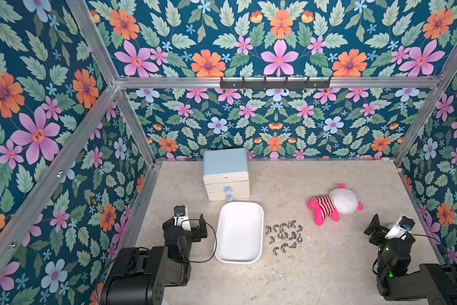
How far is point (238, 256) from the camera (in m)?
0.91
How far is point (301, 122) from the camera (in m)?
1.11
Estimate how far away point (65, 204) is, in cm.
75.1
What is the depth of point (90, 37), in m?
0.81
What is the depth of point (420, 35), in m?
0.84
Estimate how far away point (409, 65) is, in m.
0.92
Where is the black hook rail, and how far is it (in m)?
(243, 84), 0.955 m
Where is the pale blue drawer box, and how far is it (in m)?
(226, 174), 0.991 m
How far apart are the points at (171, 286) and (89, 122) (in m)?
0.56
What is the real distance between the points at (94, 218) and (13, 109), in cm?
41.2
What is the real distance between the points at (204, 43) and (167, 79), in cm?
20.4
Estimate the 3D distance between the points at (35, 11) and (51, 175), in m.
0.41
